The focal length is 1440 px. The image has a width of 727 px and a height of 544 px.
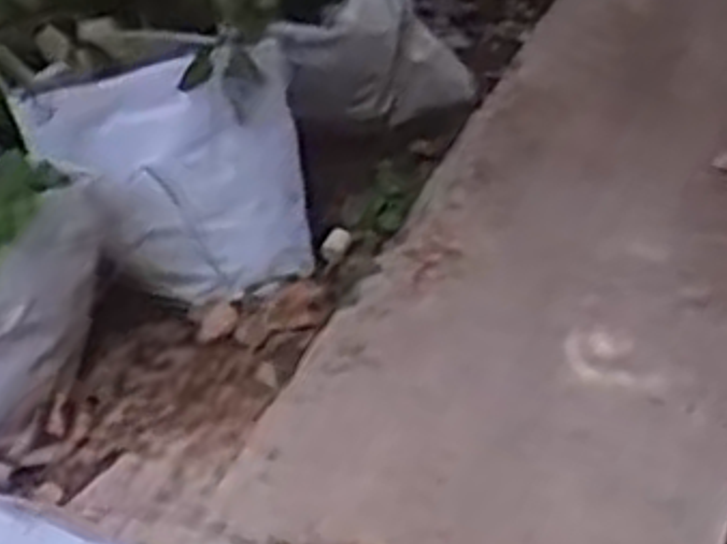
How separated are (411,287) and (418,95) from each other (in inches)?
17.20

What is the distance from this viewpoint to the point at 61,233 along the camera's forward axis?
5.816 feet

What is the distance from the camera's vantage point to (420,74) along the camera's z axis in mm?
2149

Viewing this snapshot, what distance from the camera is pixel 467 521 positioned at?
4.770ft

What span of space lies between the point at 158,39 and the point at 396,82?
0.383 meters

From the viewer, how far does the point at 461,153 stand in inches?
83.86

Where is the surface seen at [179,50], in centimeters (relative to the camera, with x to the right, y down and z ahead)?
(-23.7, -28.7, 190.1)

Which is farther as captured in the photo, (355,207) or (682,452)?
(355,207)

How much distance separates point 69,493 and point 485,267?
0.592 meters

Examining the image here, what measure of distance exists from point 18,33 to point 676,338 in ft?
2.906

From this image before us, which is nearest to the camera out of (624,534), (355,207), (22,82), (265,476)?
(624,534)

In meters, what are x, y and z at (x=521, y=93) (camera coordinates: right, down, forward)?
(0.248, -0.280, 2.254)

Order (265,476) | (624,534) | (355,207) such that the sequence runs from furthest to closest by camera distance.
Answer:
1. (355,207)
2. (265,476)
3. (624,534)

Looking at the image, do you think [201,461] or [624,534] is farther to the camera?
[201,461]

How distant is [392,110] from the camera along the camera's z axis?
2.138m

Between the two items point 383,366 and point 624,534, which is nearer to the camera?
point 624,534

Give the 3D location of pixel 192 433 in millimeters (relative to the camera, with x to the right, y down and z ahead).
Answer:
(-191, 182, 1627)

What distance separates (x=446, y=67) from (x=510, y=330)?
606 mm

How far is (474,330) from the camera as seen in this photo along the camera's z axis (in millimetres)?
1714

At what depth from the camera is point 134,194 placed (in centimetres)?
179.4

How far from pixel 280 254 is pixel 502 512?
1.842ft

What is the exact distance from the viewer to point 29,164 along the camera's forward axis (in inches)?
68.67

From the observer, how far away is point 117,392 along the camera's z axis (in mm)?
1723
